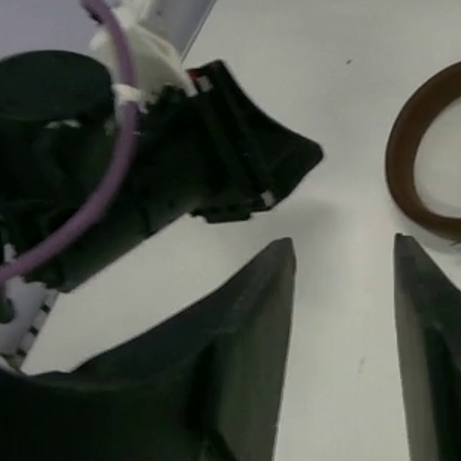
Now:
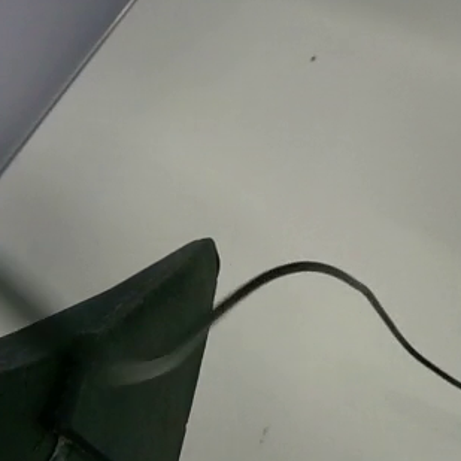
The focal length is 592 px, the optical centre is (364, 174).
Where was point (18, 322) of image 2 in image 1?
[139, 327]
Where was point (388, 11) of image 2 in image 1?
[405, 9]
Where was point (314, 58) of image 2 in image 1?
[349, 62]
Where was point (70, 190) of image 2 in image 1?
hidden
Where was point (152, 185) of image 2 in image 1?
hidden
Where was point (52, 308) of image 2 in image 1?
[166, 308]
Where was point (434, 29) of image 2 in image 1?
[446, 15]
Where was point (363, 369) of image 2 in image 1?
hidden
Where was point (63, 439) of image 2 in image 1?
on the gripper
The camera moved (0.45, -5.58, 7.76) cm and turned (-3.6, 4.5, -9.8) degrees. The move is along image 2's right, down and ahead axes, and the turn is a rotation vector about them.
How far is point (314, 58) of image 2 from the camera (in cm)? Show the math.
Match in image 1: (349, 62)
Lens distortion: small
Corrected for the turn = (349, 62) rotated by (3.6, -4.5, 9.8) degrees = (325, 18)
Disparity in y = 18 − 58 = -40 px
Pixels from centre = 18 − 174 = -156 px
Depth = (focal length × move down − pixels from centre × move ahead) / disparity = (592 × (-5.58) − (-156) × 7.76) / (-40) = (-3303.36 − (-1210.56)) / (-40) = -2092.8 / (-40) = 52.3 cm
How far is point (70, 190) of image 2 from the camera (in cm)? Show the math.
Match in image 1: hidden, so can't triangulate
Depth by eye ≈ 56.2 cm
